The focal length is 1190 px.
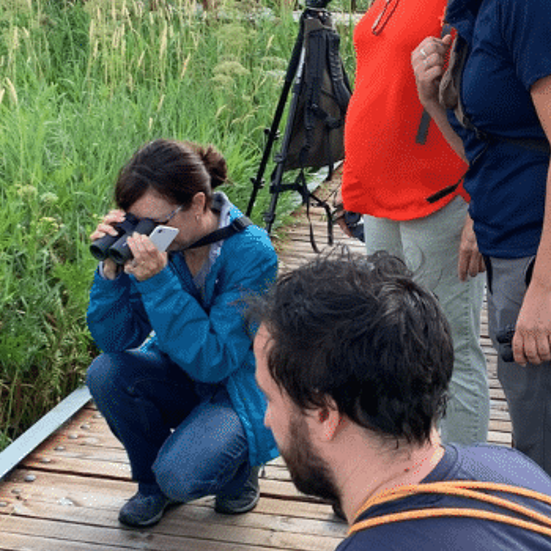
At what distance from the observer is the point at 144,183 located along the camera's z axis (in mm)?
3032

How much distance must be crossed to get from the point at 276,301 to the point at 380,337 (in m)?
0.14

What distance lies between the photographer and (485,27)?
7.02 feet

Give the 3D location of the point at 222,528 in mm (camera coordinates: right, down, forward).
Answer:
(-144, 695, 3307)

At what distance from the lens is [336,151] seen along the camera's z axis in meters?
5.32

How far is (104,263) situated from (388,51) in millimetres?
960

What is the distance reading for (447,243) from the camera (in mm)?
2854

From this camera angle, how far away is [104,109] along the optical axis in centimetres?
529

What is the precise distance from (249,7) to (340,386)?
6179 millimetres

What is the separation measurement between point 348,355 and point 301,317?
76 millimetres

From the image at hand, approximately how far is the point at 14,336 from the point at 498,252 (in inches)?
77.4

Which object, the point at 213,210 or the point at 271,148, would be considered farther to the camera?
the point at 271,148

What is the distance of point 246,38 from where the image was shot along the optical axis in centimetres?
653

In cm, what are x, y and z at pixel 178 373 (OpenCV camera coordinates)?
(-27, 28, 339)

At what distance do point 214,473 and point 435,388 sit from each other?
1.79m

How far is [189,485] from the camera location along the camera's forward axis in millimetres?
3125

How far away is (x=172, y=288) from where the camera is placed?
3058mm

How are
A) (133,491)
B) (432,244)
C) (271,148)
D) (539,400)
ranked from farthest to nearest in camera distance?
(271,148) → (133,491) → (432,244) → (539,400)

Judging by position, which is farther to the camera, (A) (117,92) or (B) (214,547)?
(A) (117,92)

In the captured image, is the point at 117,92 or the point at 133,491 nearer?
the point at 133,491

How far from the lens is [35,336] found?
151 inches

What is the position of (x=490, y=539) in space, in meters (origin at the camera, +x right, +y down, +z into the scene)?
(0.23, 0.29, 1.29)

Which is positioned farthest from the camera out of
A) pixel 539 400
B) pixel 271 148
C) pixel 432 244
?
pixel 271 148
